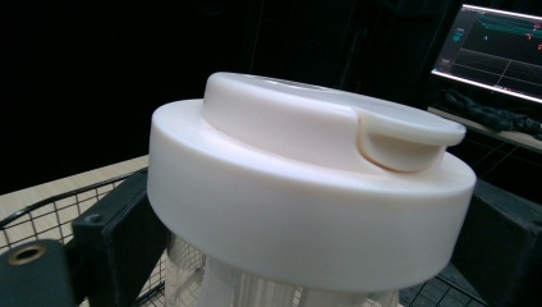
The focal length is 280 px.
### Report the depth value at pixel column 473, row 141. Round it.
I'd estimate 1.6 m.

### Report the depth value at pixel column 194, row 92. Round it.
I'd estimate 1.4 m.

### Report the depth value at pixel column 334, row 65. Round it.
I'd estimate 1.4 m.

